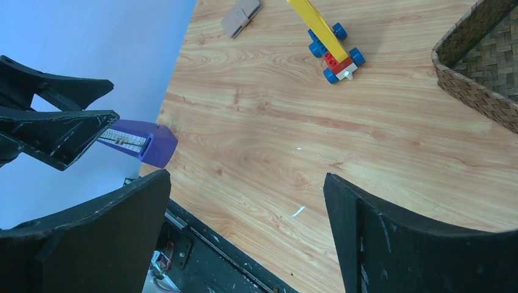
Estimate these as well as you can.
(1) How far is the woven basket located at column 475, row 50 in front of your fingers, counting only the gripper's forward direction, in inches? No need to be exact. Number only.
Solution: 8
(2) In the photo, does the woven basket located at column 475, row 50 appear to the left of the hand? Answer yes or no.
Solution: no
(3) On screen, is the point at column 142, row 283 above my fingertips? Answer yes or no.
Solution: no
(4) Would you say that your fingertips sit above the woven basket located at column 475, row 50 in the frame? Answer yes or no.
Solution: no
